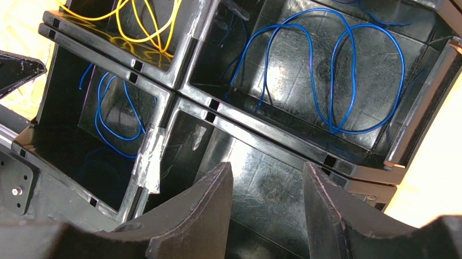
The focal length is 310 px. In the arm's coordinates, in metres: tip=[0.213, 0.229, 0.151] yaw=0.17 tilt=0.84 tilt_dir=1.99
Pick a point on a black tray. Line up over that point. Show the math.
Black tray: pixel (423, 10)
Spot straight below the gripper: (289, 154)
Offset right in the picture ≈ 0.081 m
Offset up in the picture ≈ 0.089 m
Picture right, in the arm's axes = (cos(yaw), sin(yaw)) = (cos(0.17), sin(0.17)) = (0.986, 0.169)
Picture up, in the arm's axes = (-sin(yaw), cos(yaw)) = (-0.169, 0.986)
Move = offset right × picture right + offset up × picture up = 0.081 × (0.986, 0.169) + 0.089 × (-0.169, 0.986) = (0.065, 0.101) m
Target = tip + move = (0.213, 0.229) + (0.065, 0.101) = (0.278, 0.330) m
Length of the move = √(0.065² + 0.101²) = 0.120 m
Already lined up (within 0.02 m)? 0.120 ≥ 0.02, so no
